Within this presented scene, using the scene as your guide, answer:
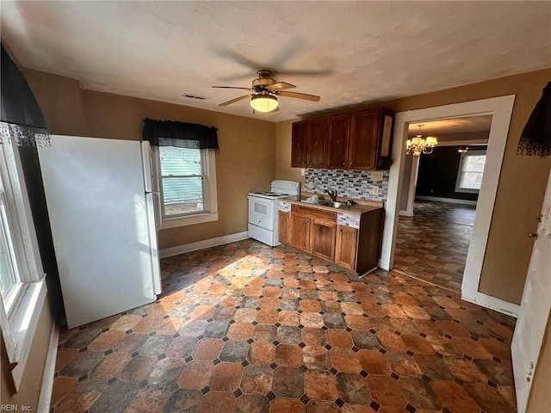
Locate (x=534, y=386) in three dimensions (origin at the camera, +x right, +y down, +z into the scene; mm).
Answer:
(1416, 987, 1256)

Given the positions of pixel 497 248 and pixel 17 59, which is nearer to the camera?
pixel 17 59

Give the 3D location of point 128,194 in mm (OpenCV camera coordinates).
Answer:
(-1358, -116, 2123)

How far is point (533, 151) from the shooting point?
5.55 feet

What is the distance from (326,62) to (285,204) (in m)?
2.27

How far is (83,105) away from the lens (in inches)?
106

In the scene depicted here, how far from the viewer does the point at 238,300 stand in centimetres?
247

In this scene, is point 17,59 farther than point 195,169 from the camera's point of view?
No

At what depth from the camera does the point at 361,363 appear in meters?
1.72

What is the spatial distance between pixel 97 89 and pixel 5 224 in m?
1.94

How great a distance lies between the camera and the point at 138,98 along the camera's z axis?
3.04 metres

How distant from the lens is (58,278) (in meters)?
2.12

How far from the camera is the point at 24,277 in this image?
166 cm

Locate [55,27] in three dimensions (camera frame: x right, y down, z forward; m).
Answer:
(-1.39, -1.13, 1.45)

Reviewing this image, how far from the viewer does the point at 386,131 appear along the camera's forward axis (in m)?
2.88

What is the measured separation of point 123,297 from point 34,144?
149 cm

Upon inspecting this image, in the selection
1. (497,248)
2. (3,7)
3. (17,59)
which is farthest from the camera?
(497,248)

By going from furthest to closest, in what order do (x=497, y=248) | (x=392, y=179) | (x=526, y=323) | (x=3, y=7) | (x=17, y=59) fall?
(x=392, y=179) > (x=497, y=248) > (x=17, y=59) > (x=526, y=323) > (x=3, y=7)

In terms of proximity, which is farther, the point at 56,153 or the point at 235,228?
the point at 235,228

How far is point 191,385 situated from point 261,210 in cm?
285

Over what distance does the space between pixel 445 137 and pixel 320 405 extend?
7376 mm

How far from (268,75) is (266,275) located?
2.30m

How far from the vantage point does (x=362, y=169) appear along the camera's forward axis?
300 cm
